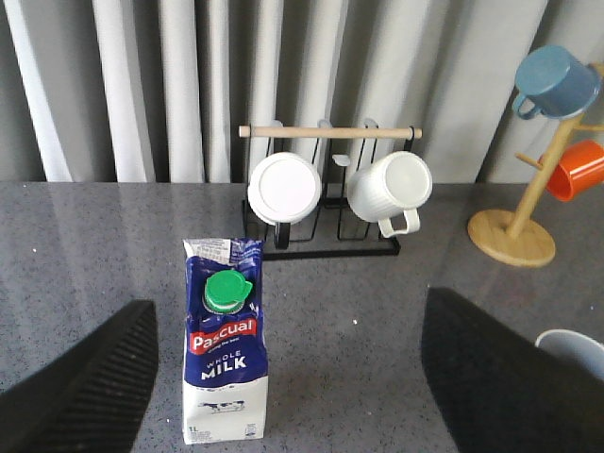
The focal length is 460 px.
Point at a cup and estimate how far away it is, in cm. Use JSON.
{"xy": [389, 189], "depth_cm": 57.9}
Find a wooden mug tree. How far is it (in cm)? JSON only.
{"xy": [506, 235], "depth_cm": 74.2}
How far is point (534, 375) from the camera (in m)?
0.07
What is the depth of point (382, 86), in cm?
71.3
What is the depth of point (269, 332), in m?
0.56
